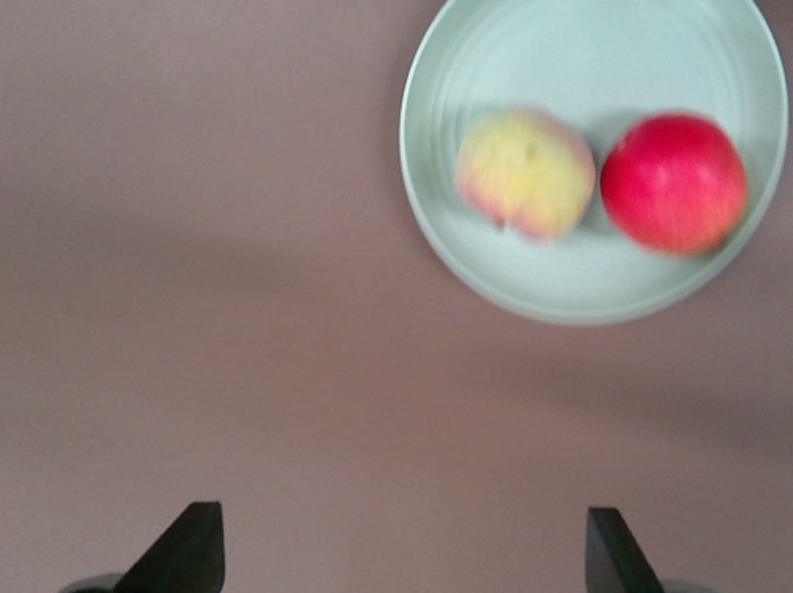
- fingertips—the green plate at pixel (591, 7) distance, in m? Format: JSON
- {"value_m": 0.318}
